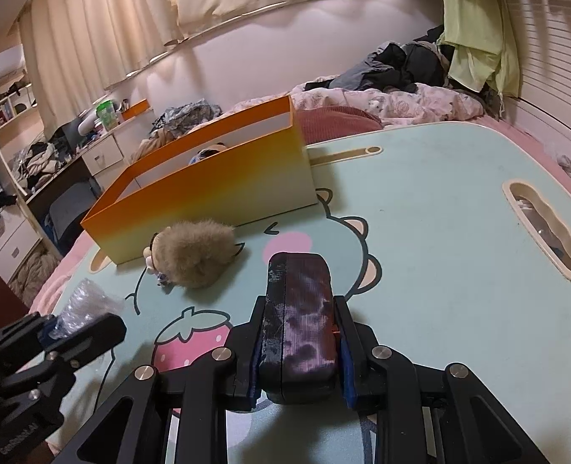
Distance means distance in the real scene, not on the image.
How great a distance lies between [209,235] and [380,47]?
48.23 inches

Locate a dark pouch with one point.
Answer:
[300, 323]

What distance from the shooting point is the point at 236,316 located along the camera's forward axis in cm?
14.6

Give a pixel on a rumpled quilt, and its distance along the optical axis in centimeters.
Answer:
[388, 102], 51.2 centimeters

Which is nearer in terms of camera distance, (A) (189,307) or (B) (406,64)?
(A) (189,307)

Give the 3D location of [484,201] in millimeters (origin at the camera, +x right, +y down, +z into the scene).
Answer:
(144, -23, 146)

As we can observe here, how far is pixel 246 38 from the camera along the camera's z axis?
1.094 metres

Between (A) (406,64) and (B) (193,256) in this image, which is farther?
(A) (406,64)

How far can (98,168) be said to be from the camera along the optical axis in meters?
1.288

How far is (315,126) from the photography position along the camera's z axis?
1.100ft

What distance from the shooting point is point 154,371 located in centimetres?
6.2

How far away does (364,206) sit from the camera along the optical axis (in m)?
0.185

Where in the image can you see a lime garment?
(480, 33)

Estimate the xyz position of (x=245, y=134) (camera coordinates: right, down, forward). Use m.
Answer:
(-0.047, -0.113, 0.283)

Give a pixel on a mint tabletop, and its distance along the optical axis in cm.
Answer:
(447, 226), 14.3 cm

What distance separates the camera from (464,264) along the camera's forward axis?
0.390 ft

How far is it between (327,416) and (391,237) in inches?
4.38

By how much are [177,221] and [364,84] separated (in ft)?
2.954

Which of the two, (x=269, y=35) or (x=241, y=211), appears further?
(x=269, y=35)

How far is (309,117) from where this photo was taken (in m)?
0.355

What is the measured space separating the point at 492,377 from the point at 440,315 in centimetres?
4.3
